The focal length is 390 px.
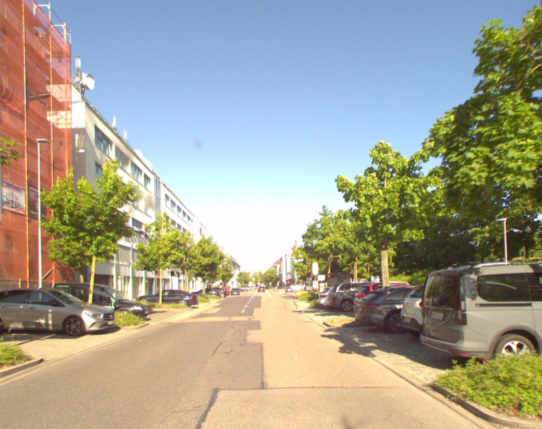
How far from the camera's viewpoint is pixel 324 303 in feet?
77.0

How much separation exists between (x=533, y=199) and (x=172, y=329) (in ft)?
36.4

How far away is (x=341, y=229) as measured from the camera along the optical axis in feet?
93.3

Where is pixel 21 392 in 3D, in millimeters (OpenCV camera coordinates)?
(-3789, 2622, 5412)

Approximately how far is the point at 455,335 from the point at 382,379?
146cm

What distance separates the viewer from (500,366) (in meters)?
4.94

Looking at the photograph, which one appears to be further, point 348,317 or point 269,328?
point 348,317

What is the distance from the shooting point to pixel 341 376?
625cm

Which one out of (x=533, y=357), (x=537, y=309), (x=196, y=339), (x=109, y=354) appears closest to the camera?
(x=533, y=357)

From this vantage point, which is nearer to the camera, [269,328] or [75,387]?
[75,387]

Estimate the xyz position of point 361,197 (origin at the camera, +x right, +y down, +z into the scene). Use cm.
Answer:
(337, -53, 1518)

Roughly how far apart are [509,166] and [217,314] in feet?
57.7

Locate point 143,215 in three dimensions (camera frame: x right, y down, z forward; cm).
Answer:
(-1739, 23, 5352)

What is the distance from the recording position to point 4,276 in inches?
829

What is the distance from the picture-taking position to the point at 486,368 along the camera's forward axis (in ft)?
16.7

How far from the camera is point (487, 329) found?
6.27m

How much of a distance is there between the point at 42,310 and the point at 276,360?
8.83 meters

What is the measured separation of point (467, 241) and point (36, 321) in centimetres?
3552

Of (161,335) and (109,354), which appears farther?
(161,335)

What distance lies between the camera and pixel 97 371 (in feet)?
22.1

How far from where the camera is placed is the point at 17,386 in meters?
5.80

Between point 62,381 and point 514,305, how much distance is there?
7566 millimetres

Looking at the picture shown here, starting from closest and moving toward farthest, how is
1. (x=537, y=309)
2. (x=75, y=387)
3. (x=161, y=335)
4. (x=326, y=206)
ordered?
(x=75, y=387)
(x=537, y=309)
(x=161, y=335)
(x=326, y=206)
